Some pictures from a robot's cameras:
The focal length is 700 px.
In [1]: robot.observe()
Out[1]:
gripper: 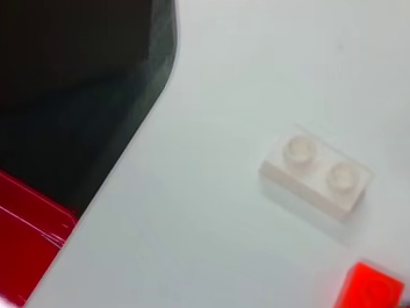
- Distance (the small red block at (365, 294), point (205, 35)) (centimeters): 10
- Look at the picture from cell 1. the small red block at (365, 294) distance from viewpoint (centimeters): 21
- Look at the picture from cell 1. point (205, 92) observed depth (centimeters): 24
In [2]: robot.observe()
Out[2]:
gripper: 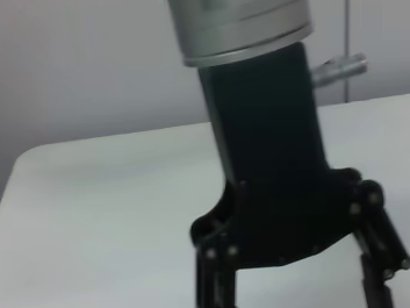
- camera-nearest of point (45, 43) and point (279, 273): point (279, 273)
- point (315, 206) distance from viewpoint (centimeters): 32
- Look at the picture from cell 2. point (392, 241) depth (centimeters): 35
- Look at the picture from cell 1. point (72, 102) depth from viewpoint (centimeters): 104
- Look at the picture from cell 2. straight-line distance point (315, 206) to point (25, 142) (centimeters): 46
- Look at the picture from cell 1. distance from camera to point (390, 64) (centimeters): 25
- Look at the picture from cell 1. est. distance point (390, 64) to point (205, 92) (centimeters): 7
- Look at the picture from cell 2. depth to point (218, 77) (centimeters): 29
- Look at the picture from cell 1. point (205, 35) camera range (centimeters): 24
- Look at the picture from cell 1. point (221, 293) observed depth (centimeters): 21
